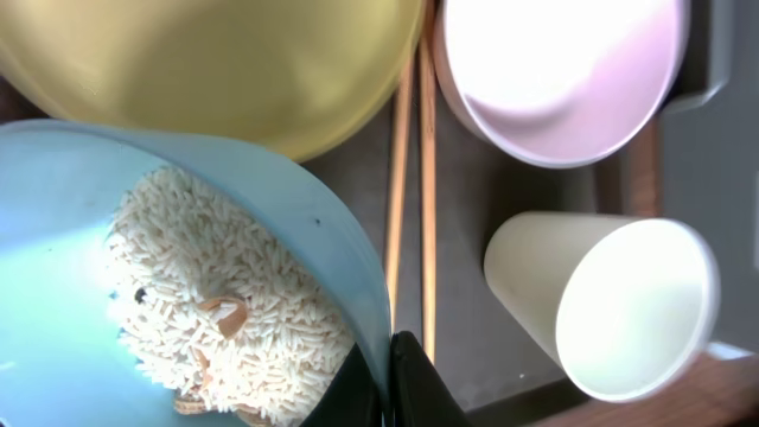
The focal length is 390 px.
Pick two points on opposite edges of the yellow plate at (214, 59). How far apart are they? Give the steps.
Actual span: about 16.2 cm
Edge pixels: (8, 80), (397, 80)
Apparent span = 397 - 8 = 389 px
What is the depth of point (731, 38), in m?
0.198
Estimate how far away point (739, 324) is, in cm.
22.2
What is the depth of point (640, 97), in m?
0.188
